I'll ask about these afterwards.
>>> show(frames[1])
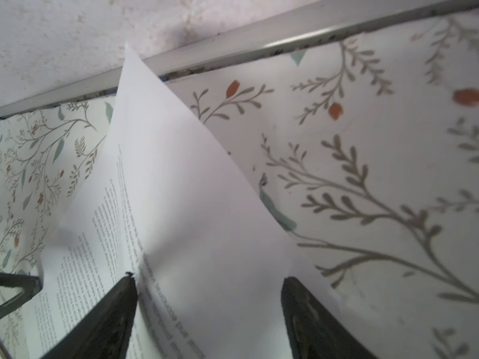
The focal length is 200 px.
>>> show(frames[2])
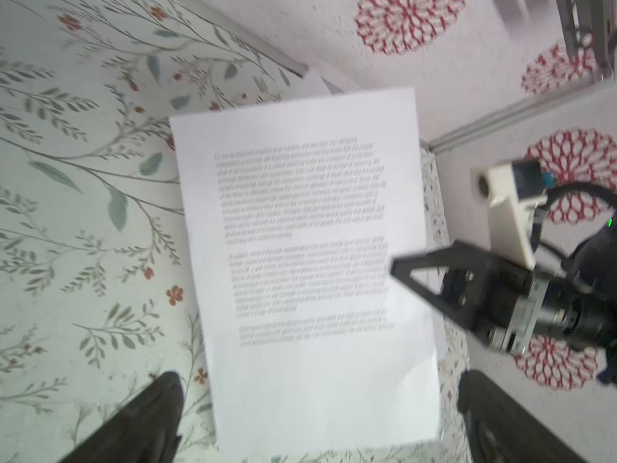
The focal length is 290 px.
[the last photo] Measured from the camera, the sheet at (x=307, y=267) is 26.6 centimetres away.
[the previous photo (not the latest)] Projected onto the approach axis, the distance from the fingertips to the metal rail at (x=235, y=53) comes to 10.1 centimetres.
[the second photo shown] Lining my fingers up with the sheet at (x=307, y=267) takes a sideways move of 1.4 centimetres left.
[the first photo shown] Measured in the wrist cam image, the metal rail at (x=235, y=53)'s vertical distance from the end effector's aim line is 9.5 centimetres up.
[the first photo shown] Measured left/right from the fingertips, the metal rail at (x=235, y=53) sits 2.0 centimetres right.
